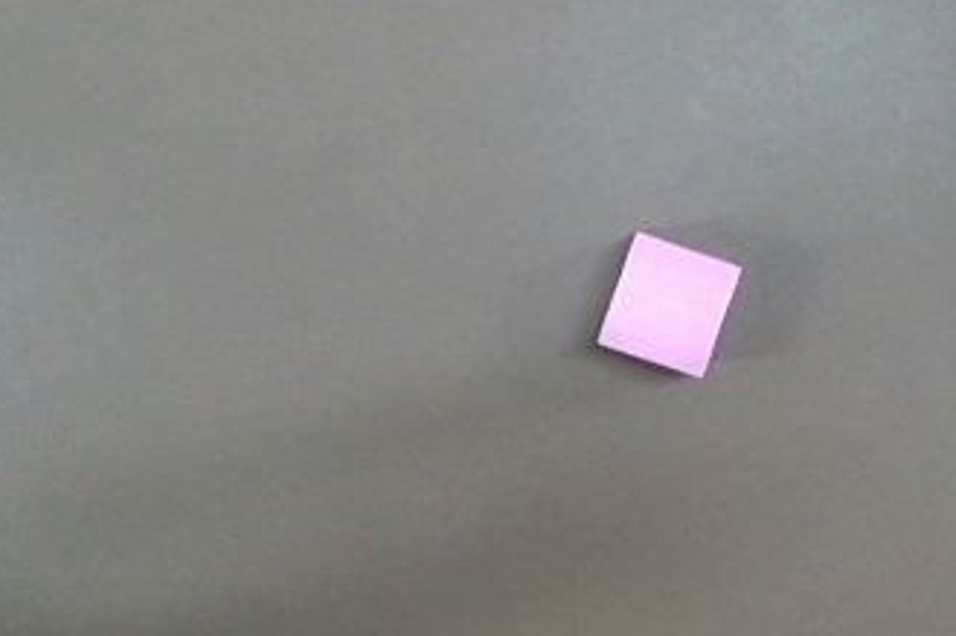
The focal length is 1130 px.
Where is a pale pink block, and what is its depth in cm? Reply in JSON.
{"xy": [672, 300], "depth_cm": 59.3}
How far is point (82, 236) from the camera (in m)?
0.657
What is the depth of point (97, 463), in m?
0.669
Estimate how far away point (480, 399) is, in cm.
65.9
